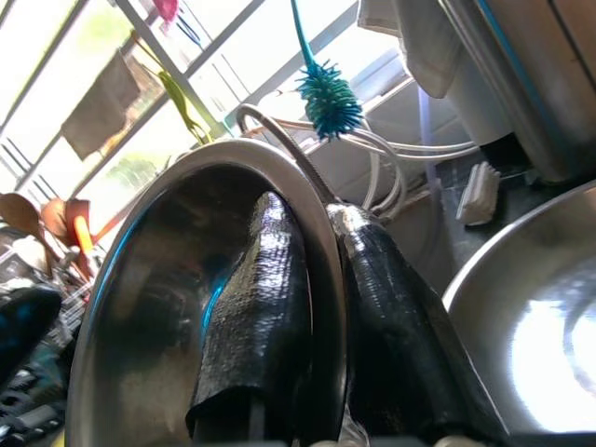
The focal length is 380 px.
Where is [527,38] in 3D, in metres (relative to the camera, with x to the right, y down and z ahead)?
(0.147, -0.113, 0.236)

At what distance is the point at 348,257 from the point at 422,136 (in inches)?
17.39

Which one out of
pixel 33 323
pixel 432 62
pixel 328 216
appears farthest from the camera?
pixel 432 62

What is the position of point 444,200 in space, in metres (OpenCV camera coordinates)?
(0.159, -0.016, 0.402)

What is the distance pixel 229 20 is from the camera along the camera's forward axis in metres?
0.616

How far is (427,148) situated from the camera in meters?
0.458

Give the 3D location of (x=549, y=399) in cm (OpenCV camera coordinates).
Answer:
(10.4, 7.6, 15.1)

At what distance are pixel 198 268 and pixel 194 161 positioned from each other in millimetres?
51

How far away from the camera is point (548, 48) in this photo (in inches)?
9.17

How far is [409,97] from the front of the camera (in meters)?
0.483

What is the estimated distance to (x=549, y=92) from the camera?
24.4 centimetres

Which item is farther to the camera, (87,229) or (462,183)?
(87,229)

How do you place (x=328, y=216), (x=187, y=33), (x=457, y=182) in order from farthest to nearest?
(x=187, y=33) > (x=457, y=182) > (x=328, y=216)

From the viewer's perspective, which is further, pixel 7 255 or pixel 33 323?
pixel 7 255

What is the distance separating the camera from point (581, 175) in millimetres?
259

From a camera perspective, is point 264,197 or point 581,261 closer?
point 264,197

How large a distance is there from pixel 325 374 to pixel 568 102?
26.5cm

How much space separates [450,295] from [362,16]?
0.321 meters

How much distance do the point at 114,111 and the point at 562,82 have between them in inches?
29.91

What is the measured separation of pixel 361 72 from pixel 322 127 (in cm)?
23.5

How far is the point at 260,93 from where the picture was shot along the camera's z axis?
2.056ft

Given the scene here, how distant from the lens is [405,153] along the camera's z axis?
46.5 centimetres

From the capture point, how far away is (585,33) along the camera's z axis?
220 millimetres
